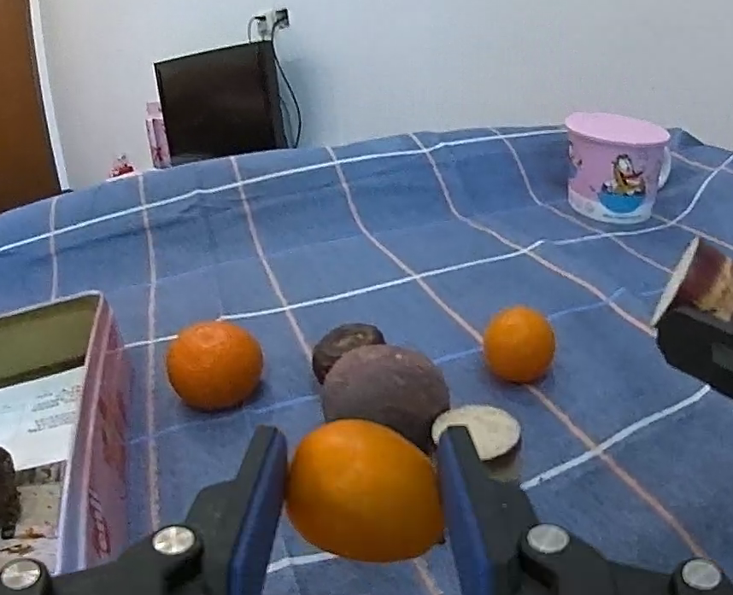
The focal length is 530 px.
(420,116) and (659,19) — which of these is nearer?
(659,19)

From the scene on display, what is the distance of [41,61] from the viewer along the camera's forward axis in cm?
331.8

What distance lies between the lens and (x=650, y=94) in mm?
940

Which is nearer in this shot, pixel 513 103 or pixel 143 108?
pixel 513 103

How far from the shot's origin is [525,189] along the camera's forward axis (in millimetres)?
486

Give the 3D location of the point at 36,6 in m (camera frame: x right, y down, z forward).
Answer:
(-2.651, -2.374, 3.115)

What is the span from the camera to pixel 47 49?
323.7cm

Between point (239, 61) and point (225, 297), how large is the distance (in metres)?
1.50

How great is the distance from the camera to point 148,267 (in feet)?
1.29

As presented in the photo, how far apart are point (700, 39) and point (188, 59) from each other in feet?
5.53

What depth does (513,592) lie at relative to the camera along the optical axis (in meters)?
0.07

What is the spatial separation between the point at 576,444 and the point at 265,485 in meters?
0.15

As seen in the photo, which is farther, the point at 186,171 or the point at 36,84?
the point at 36,84

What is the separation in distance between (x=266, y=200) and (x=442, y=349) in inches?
9.32

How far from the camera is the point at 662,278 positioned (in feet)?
1.07

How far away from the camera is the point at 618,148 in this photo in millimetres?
392

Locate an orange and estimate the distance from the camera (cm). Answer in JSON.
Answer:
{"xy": [364, 490], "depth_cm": 10.5}

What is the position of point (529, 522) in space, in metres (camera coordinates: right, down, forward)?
(0.028, 0.039, 0.081)
